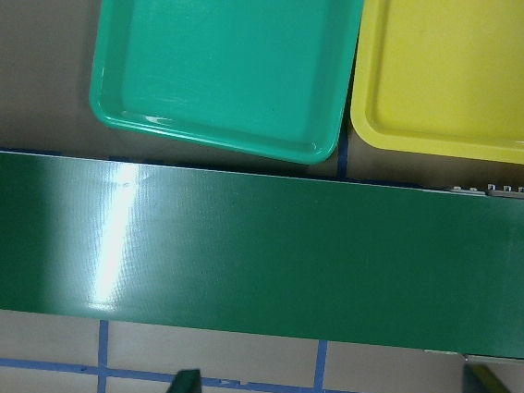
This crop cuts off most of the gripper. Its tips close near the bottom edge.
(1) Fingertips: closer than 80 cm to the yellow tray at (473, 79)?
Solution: yep
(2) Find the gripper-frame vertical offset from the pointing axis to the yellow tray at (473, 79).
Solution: 17.2 cm up
